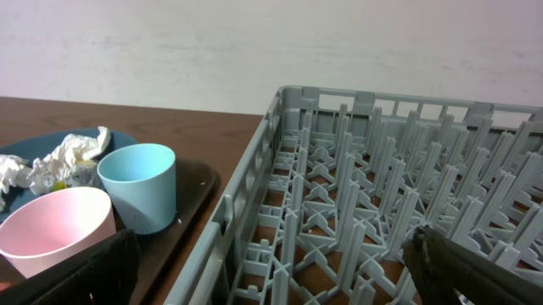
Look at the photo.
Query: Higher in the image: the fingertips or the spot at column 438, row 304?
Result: In the image, the fingertips appear higher than the spot at column 438, row 304.
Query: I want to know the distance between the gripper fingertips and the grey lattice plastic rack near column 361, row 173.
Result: My estimate: 13.1 inches.
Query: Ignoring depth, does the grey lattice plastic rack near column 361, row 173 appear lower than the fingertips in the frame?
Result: No.
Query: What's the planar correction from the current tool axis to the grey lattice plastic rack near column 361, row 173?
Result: You'd move 5.2 inches right and 4.9 inches down.
